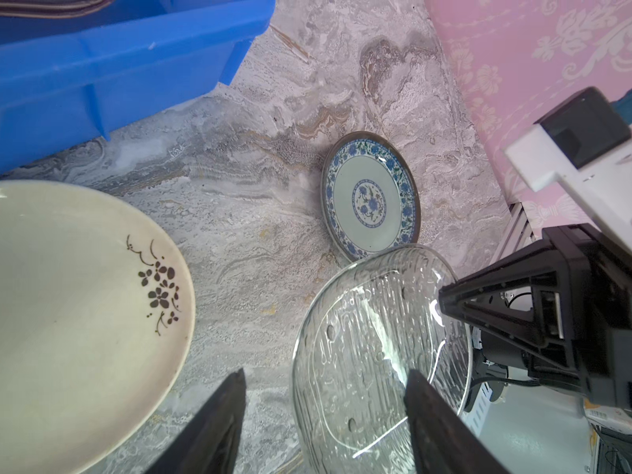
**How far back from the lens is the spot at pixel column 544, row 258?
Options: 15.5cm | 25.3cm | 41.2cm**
15.5cm

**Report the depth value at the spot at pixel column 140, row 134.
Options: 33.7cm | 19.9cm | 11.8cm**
19.9cm

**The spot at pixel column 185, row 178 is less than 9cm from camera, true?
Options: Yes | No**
No

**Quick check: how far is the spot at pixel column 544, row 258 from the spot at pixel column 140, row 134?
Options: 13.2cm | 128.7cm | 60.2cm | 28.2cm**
28.2cm

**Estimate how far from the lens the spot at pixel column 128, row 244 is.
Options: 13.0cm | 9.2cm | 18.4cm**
18.4cm

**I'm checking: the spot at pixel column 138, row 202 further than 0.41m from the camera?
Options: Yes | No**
No

